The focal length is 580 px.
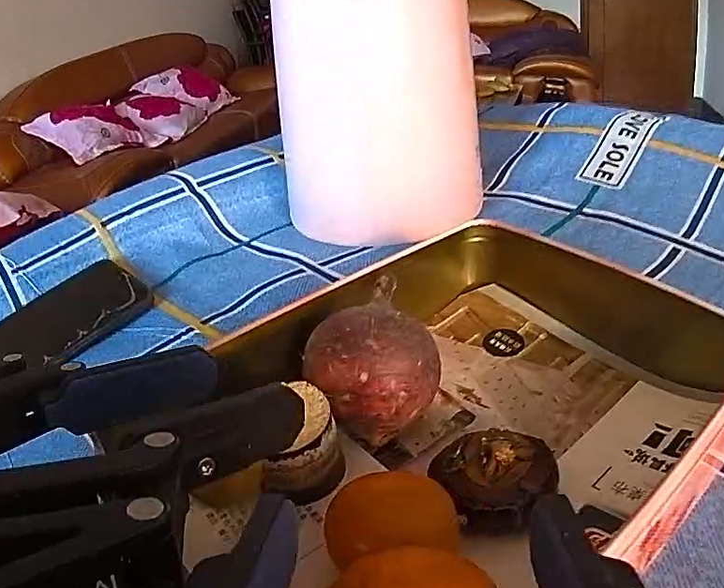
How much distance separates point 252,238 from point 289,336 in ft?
0.622

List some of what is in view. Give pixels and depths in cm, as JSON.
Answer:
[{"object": "dark wrinkled fruit", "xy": [495, 469], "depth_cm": 16.8}, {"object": "matte white kettle", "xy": [373, 75], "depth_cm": 32.1}]

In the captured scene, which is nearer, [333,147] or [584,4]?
[333,147]

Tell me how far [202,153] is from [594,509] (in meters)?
2.402

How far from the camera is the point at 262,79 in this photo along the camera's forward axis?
11.008 ft

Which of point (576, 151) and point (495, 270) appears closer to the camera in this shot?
point (495, 270)

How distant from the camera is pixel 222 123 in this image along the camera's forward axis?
2.612 meters

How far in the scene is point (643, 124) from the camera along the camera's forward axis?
15.09 inches

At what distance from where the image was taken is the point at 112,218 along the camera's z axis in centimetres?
39.3

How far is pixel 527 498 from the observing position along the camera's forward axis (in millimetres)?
160

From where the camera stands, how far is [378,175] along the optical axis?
350 millimetres

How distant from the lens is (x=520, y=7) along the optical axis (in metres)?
3.414

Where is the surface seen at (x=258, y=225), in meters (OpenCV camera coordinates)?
(-0.076, -0.051, 0.418)

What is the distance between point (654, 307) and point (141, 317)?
0.905 feet

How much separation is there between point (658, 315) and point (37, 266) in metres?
0.377

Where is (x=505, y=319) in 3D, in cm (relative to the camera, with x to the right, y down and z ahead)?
(6.8, 1.2, 27.0)

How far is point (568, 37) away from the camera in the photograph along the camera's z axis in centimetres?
318.4

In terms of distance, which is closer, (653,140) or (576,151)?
(653,140)
